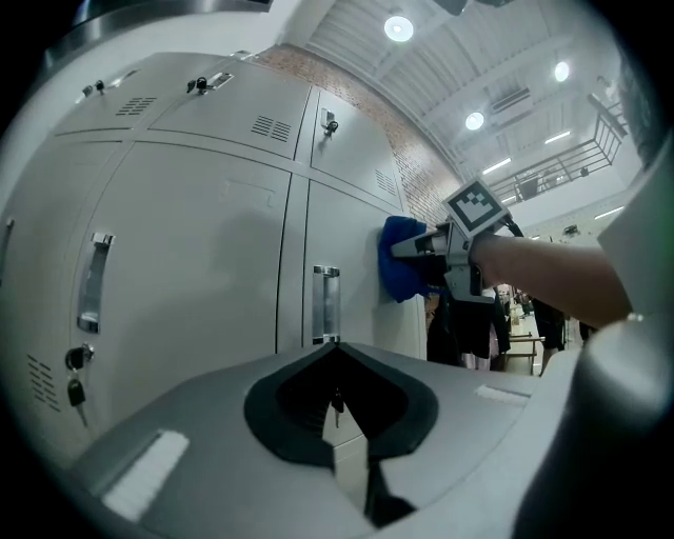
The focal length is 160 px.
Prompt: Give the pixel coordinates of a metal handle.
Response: (326, 306)

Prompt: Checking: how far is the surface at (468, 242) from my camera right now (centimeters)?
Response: 16 cm.

